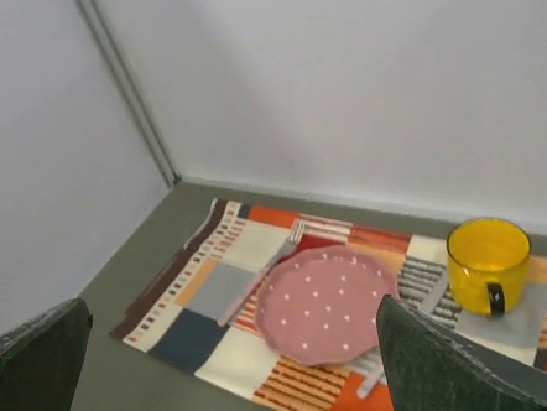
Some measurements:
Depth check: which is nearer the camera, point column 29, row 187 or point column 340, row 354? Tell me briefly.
I'd say point column 340, row 354.
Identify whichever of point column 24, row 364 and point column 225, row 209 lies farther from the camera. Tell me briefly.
Point column 225, row 209, by depth.
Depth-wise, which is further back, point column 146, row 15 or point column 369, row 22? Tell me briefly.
Point column 146, row 15 sits farther back.
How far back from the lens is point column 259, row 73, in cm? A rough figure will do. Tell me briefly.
Maybe 76 cm.
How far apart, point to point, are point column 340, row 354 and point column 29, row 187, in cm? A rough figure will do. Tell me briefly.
Roughly 55 cm.
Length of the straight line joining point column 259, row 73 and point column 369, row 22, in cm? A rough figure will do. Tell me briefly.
approx 20 cm
